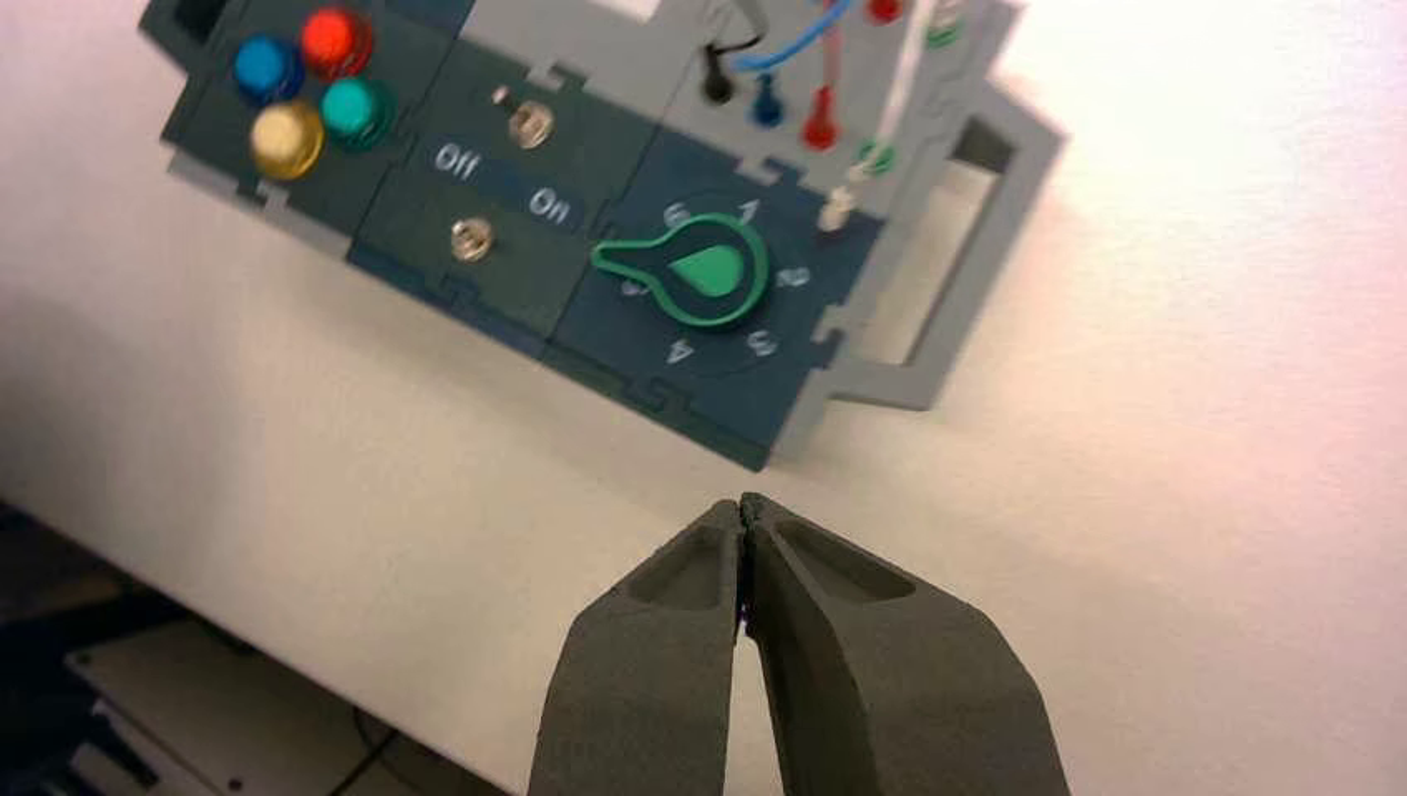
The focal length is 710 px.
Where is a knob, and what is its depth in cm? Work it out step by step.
Position in the image: (705, 271)
Edges: (672, 231), (698, 325)
Size in pixels = √((698 - 672)² + (325 - 231)²) = 98 px
Actual size ≈ 3.7 cm
Distance = focal length × actual size / size in pixels = 710 × 3.7 / 98 = 26.8 cm
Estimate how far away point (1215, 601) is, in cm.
33.0
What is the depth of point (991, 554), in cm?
34.4
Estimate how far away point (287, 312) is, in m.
0.400
